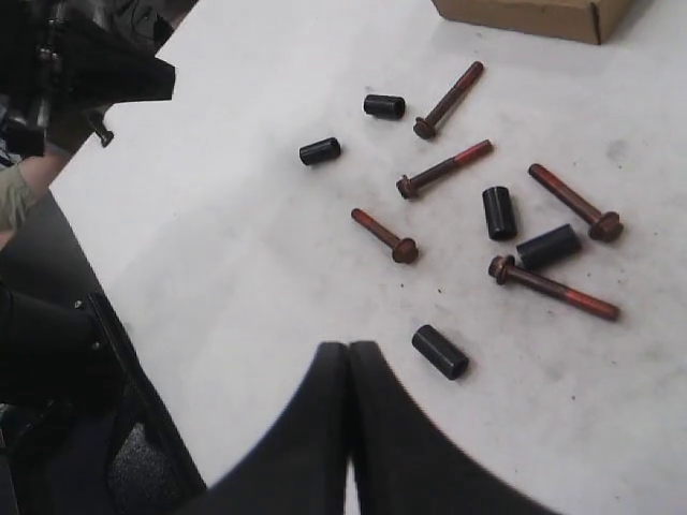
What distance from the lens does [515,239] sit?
34.5cm

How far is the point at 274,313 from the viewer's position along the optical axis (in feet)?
1.413

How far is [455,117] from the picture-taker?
0.414m

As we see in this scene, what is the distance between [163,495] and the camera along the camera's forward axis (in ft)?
1.336

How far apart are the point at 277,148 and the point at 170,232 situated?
0.148m

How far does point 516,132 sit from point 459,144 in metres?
0.042

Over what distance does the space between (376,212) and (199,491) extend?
0.248 m

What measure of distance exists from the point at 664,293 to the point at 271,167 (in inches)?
13.56

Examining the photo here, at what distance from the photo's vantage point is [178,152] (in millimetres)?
611

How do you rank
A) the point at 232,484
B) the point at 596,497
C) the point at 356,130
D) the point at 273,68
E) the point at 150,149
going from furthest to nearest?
the point at 150,149, the point at 273,68, the point at 356,130, the point at 596,497, the point at 232,484

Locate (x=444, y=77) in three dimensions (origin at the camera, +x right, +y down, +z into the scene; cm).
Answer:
(8.4, -12.9, 43.7)

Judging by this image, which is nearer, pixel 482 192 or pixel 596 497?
pixel 596 497

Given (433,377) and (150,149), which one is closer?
(433,377)

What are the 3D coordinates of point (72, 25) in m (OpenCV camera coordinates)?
(-0.170, -0.131, 0.333)

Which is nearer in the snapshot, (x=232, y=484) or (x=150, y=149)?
(x=232, y=484)

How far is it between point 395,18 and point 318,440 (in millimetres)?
488

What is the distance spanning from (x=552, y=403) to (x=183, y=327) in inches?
12.72

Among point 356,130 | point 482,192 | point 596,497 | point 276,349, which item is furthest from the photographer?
point 356,130

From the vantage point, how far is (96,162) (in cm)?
71.4

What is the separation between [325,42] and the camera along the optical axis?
21.52 inches

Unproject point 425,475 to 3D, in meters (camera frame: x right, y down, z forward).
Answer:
(0.010, 0.031, 0.068)

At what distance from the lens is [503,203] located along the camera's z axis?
1.137ft

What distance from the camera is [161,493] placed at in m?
0.409
